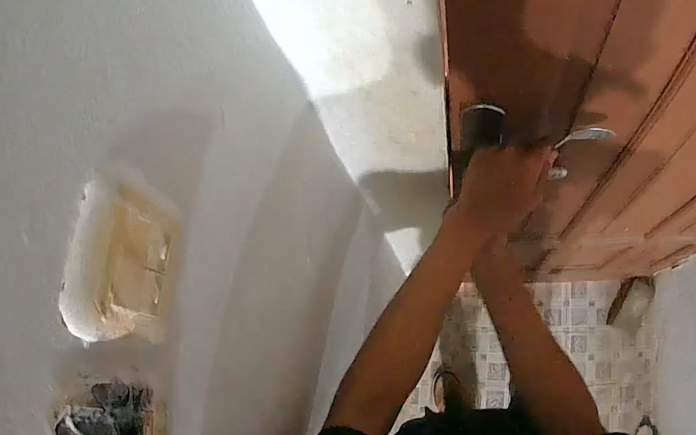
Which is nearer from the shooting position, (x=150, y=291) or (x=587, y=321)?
(x=150, y=291)

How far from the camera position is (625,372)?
1.135m

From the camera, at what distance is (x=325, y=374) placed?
501 mm

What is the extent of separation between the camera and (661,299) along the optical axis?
1.065 m

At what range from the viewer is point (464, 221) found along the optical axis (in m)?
0.440

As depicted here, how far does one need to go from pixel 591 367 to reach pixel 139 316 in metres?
1.461

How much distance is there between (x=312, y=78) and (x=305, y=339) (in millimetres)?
274

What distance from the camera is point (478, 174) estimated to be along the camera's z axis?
45.0cm

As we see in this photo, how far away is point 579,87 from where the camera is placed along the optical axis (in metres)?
0.392

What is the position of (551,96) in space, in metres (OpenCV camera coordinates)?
(0.228, -0.139, 0.418)

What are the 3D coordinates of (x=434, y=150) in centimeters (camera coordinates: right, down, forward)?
(10.2, -8.1, 48.7)

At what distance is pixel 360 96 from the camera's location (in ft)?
1.322

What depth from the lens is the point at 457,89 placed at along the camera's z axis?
428 millimetres

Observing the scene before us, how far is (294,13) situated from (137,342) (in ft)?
0.866

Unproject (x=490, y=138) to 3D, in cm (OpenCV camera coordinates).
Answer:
(17.9, -10.0, 50.0)

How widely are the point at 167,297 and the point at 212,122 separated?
0.376 feet

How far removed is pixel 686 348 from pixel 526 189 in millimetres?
986

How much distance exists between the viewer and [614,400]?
1118mm

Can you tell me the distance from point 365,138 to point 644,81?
0.336 m
